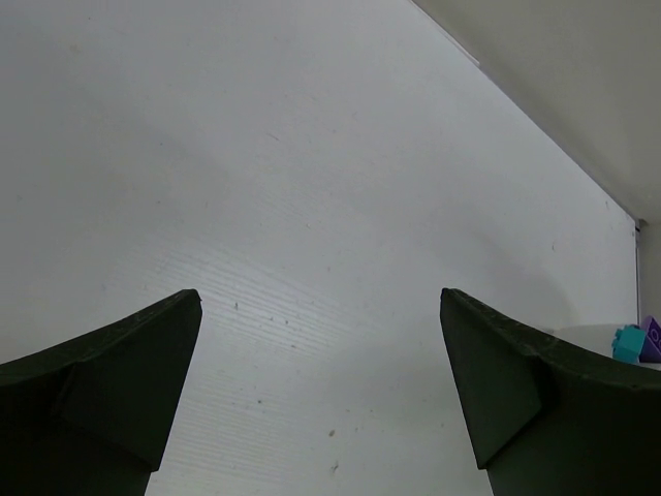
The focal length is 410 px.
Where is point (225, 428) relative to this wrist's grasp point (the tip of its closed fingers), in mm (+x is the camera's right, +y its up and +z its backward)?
(-70, -106, -133)

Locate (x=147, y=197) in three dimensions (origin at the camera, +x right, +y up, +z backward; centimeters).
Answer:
(-13.0, 3.9, -28.1)

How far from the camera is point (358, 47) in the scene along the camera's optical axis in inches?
16.74

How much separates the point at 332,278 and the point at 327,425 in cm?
12.1

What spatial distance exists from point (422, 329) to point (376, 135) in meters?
0.202

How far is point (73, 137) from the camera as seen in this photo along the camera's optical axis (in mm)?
262

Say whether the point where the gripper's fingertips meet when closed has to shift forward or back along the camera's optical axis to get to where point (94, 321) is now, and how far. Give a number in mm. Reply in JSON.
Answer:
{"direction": "forward", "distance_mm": 101}

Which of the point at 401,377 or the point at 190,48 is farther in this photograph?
the point at 401,377

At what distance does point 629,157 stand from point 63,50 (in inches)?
31.08

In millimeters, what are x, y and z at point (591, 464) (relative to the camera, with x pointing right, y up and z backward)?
(42, -35, -66)

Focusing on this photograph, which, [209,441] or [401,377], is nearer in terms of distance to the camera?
[209,441]

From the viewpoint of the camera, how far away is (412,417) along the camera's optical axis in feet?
1.236

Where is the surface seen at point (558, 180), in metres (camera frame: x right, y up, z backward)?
(0.346, 0.113, -0.616)

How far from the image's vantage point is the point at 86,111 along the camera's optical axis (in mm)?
269

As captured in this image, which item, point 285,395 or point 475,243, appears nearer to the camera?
point 285,395

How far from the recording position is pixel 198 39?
0.324 metres

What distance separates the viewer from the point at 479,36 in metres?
0.544

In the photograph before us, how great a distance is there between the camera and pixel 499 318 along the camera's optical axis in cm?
10.7

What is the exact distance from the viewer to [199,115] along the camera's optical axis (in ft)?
1.027

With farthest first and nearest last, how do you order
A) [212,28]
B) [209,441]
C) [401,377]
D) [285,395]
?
[401,377], [212,28], [285,395], [209,441]

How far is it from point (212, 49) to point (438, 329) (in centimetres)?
33.3

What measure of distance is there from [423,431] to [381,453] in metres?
0.053

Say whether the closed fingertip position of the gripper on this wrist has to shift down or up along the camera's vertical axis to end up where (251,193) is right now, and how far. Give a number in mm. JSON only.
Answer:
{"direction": "up", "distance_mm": 65}

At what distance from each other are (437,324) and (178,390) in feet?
1.073

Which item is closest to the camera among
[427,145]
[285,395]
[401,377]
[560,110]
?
[285,395]

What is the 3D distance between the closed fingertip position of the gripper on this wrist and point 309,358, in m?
0.192

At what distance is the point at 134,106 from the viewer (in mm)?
287
